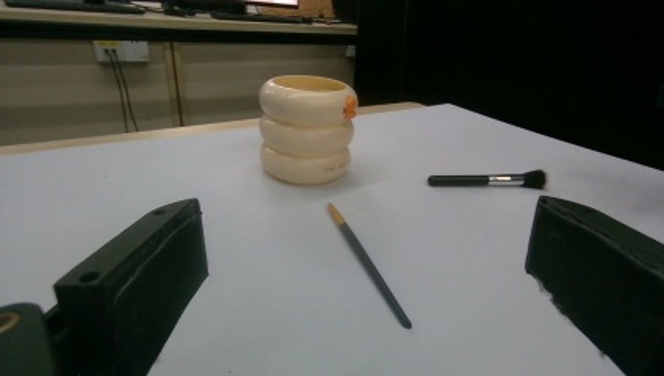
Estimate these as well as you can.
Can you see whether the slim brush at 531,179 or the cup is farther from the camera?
slim brush
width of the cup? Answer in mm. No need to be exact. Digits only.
95
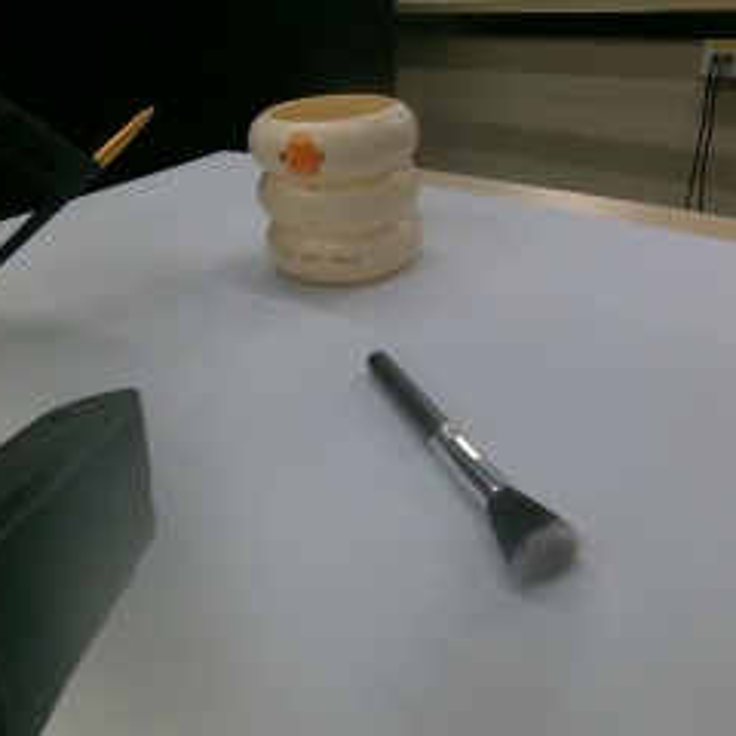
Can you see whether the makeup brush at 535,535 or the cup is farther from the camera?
cup
